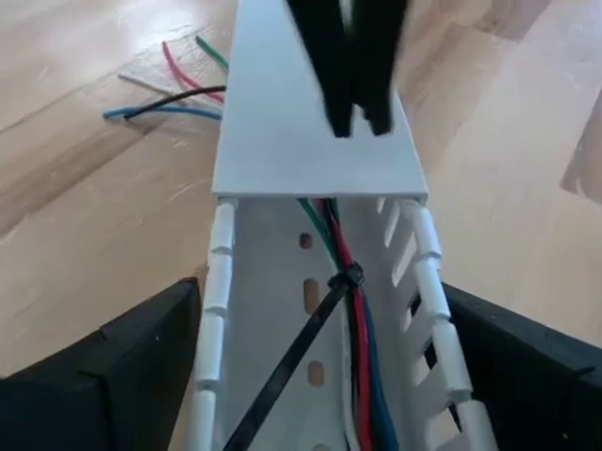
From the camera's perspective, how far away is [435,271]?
0.09 metres

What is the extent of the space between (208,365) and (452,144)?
13.8 centimetres

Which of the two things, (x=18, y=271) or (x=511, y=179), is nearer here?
(x=18, y=271)

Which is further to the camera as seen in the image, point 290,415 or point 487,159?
point 487,159

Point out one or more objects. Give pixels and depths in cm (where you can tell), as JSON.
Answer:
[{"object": "cables", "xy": [348, 328]}, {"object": "white slotted channel", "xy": [271, 315], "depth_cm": 12.4}]

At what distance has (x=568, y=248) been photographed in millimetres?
143

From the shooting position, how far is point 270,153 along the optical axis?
0.10m

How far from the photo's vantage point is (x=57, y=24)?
221mm

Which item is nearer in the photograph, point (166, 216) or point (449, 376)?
point (449, 376)

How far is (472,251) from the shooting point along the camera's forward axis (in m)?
0.14

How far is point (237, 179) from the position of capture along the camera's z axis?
9.8cm

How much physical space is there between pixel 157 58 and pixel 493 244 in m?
0.18

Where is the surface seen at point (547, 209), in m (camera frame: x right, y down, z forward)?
(0.089, -0.006, 0.152)

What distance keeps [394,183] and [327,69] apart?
30 mm

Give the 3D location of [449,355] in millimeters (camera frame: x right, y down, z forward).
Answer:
(30, 26, 83)

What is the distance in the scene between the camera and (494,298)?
0.425 ft

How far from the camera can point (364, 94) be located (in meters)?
0.09
